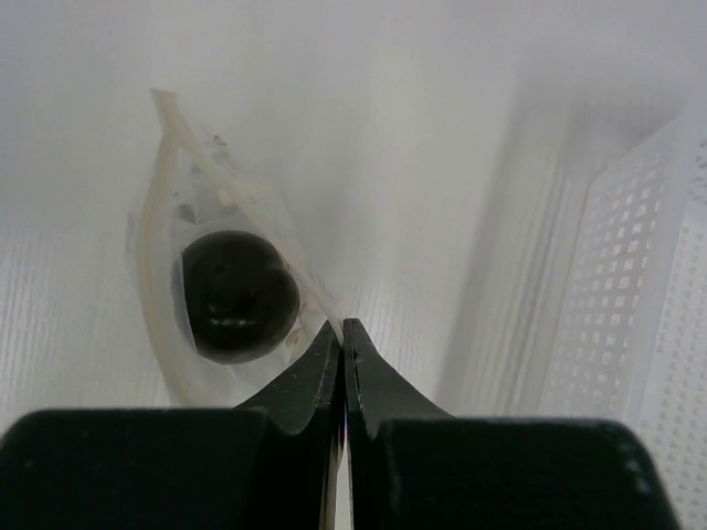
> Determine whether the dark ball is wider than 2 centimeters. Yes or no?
Yes.
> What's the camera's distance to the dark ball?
19.5 centimeters.
